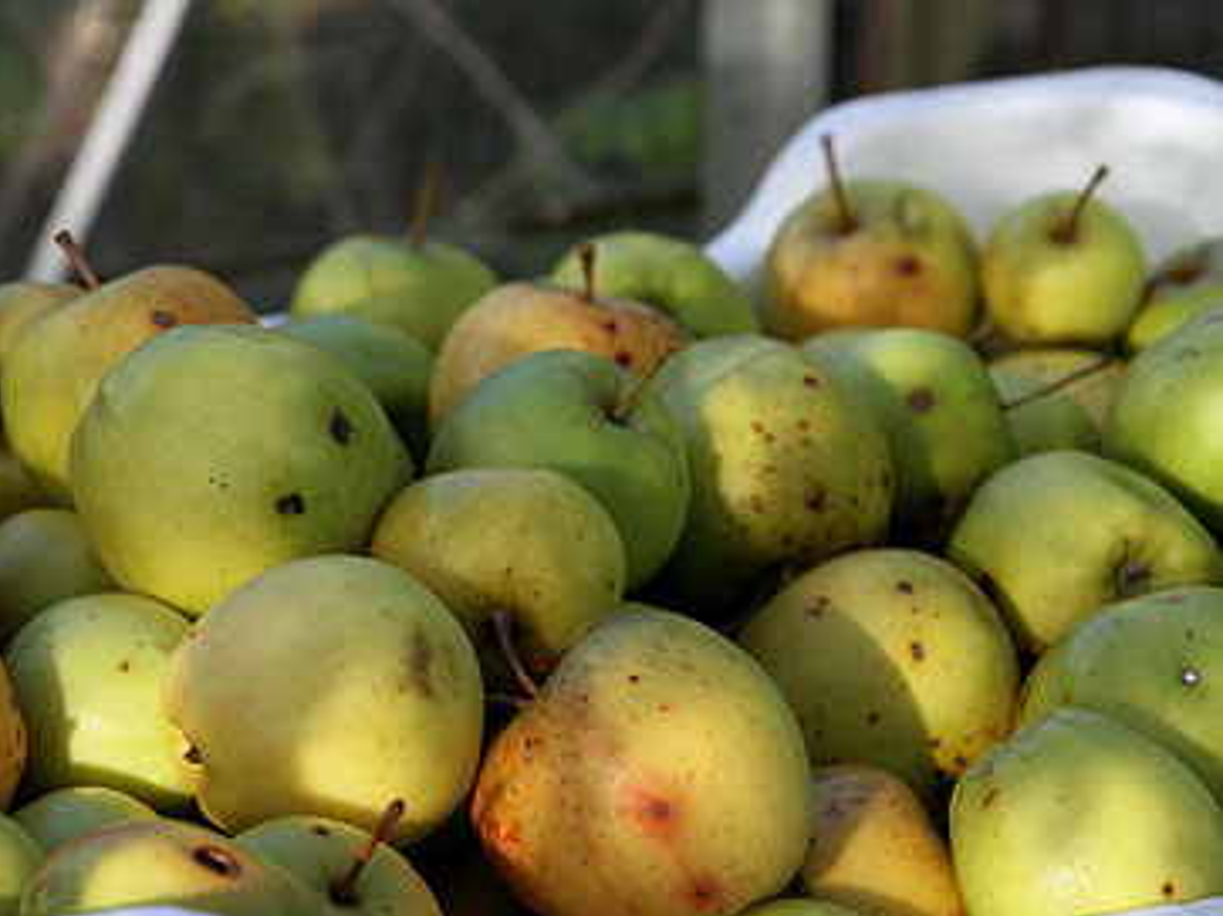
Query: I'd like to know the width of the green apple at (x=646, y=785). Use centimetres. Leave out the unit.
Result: 6.8
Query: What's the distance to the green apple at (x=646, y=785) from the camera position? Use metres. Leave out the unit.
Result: 0.633
